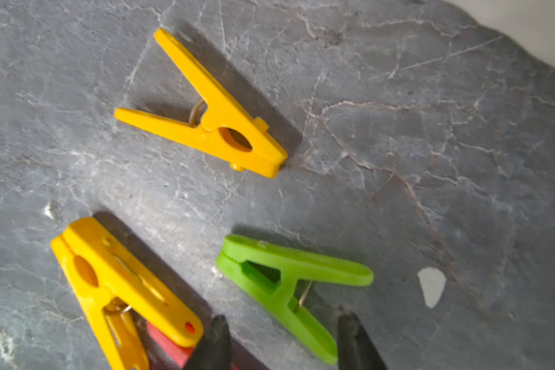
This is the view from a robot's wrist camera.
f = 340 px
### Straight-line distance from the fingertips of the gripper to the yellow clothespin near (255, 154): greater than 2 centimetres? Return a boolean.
true

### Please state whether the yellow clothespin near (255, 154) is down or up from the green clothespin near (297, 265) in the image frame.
up

